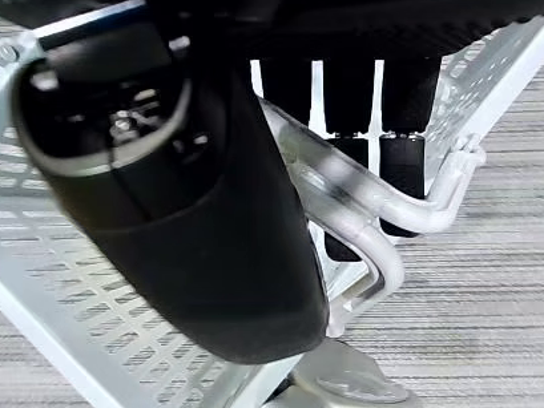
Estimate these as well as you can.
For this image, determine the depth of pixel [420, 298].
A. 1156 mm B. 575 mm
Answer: B.
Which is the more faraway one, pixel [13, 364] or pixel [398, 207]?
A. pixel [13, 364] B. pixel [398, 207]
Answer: A.
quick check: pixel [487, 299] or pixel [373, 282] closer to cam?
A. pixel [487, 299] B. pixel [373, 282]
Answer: B.
